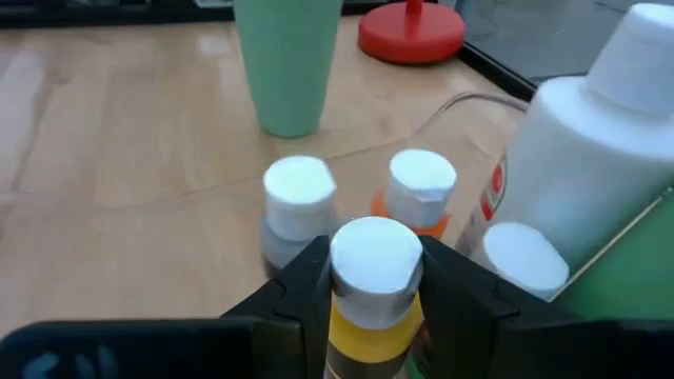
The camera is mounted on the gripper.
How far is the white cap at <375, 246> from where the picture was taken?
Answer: Its depth is about 3.5 in.
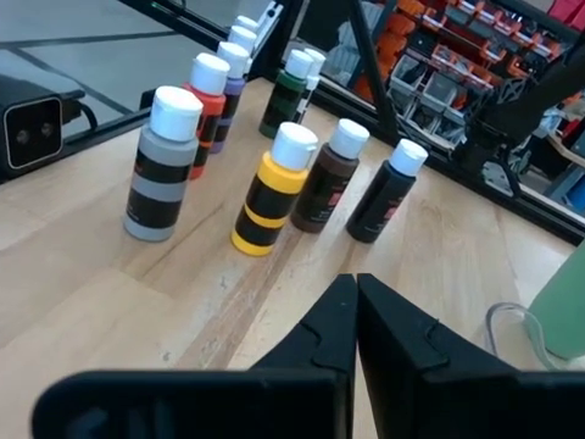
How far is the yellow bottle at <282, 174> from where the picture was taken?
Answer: Its depth is about 10.1 in.
